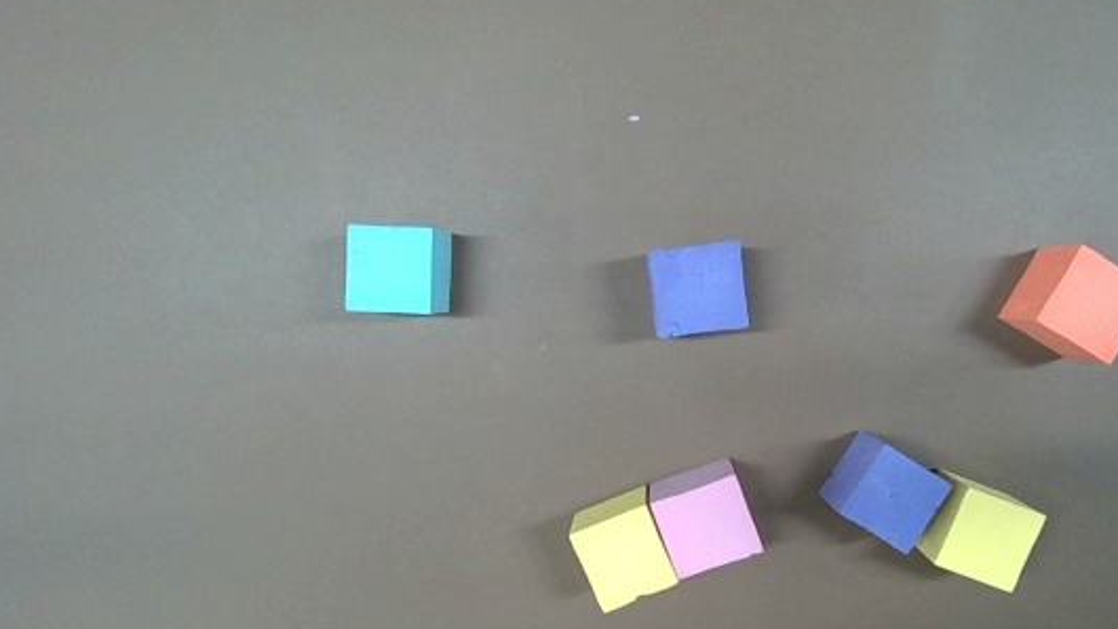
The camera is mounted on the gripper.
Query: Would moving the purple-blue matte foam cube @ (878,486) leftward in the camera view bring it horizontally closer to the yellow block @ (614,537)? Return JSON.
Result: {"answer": "yes"}
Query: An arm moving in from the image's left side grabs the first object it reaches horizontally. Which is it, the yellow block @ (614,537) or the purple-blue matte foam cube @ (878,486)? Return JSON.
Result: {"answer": "the yellow block"}
